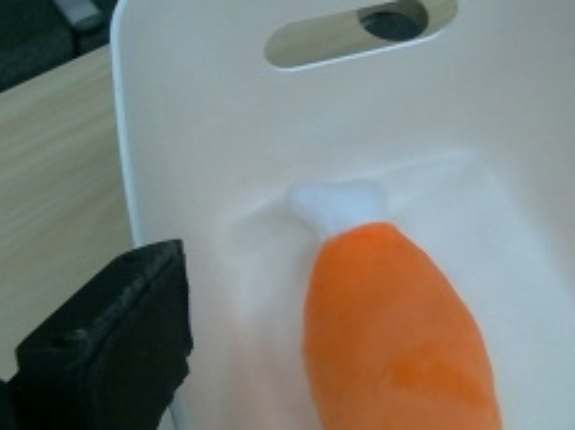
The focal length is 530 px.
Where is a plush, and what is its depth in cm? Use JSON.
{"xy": [402, 372], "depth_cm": 20.4}
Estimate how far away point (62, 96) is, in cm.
31.6
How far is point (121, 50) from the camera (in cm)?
14.4
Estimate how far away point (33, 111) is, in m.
0.311
